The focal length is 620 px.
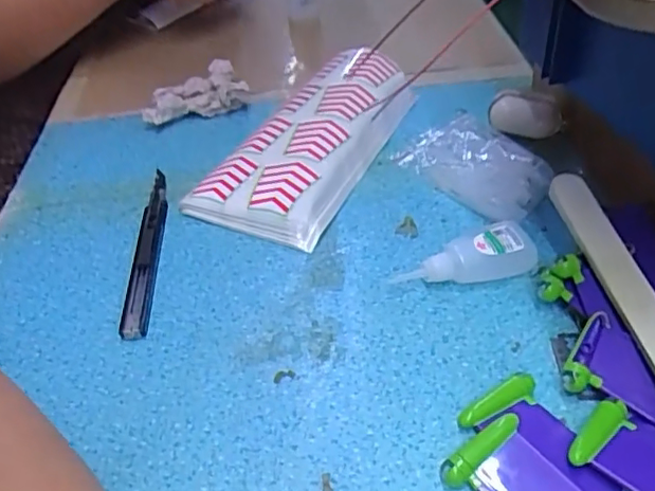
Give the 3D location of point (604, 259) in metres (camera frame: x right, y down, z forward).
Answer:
(0.149, 0.008, 0.337)

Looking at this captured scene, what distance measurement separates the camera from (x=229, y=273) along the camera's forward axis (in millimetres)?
387

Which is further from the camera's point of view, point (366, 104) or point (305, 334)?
point (366, 104)

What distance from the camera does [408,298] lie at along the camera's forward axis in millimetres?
365

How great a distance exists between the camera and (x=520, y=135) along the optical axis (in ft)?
1.550

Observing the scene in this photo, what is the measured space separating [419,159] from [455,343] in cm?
16.6

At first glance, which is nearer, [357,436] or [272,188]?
[357,436]

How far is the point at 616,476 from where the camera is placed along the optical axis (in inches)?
10.64

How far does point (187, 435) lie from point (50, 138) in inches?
12.71

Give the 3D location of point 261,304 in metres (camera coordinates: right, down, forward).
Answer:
(-0.039, 0.035, 0.366)

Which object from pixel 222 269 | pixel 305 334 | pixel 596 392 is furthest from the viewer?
pixel 222 269

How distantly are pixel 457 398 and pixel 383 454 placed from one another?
0.049 meters

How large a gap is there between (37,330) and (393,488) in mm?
225

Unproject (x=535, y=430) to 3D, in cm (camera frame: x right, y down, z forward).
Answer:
(9.7, 8.6, 29.1)

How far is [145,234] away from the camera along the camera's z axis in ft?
1.322

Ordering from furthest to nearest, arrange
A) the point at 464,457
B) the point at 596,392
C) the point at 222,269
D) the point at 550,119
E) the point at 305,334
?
the point at 550,119
the point at 222,269
the point at 305,334
the point at 596,392
the point at 464,457

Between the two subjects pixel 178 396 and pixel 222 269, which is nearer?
pixel 178 396

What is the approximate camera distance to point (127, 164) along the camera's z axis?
18.69 inches

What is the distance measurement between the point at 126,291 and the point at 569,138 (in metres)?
0.340

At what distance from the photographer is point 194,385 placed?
1.074ft

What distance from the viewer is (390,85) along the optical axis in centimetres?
51.7

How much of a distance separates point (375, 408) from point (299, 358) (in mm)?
51

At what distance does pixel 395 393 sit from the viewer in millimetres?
320
